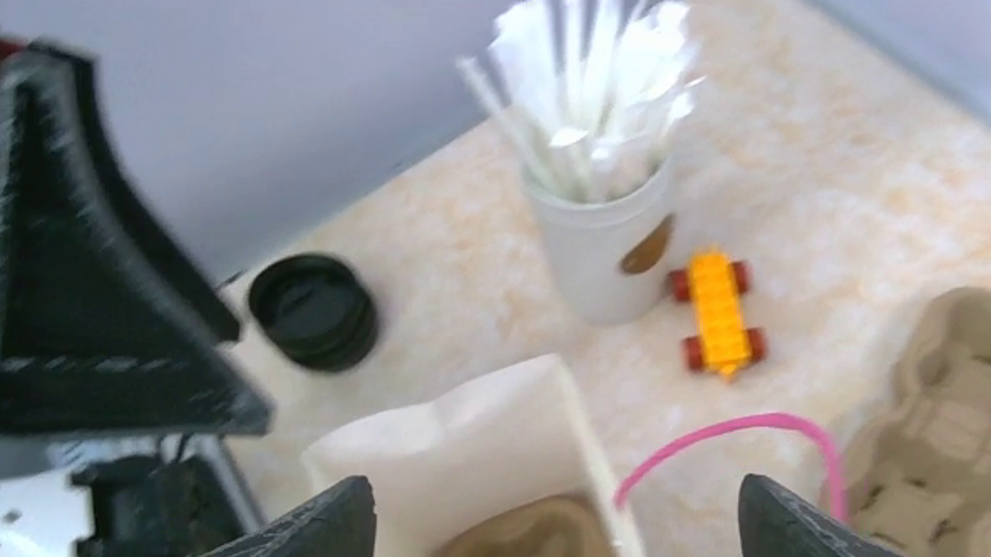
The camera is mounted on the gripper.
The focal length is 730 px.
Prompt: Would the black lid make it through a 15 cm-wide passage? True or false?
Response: True.

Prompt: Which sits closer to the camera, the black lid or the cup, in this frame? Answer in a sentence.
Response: The nearer to the camera, of the black lid and the cup, is the cup.

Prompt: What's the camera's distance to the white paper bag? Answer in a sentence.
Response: The white paper bag lies at roughly 34.1 cm from the camera.

